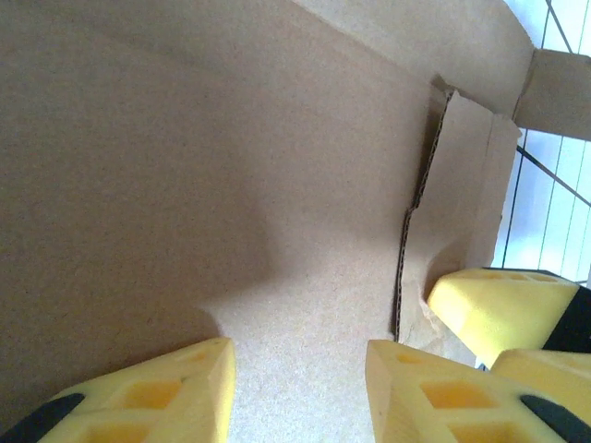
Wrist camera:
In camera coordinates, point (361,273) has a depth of 13.8 cm.
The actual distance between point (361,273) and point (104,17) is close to 10.9 cm.
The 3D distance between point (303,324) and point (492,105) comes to 16.8 cm.
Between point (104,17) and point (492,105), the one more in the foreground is point (104,17).
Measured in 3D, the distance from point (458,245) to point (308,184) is 11.3 cm.
